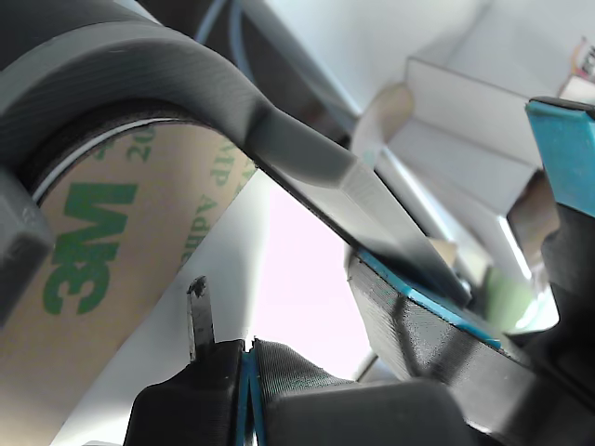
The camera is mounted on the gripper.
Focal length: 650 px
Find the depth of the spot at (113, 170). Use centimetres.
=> approximately 8.4 cm
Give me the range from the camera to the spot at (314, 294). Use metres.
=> approximately 0.144 m
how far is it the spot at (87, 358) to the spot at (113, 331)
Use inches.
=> approximately 0.3 in
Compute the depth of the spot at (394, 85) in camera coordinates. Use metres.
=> approximately 0.293 m
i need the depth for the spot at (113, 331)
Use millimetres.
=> approximately 102 mm
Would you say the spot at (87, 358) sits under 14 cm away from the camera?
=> yes
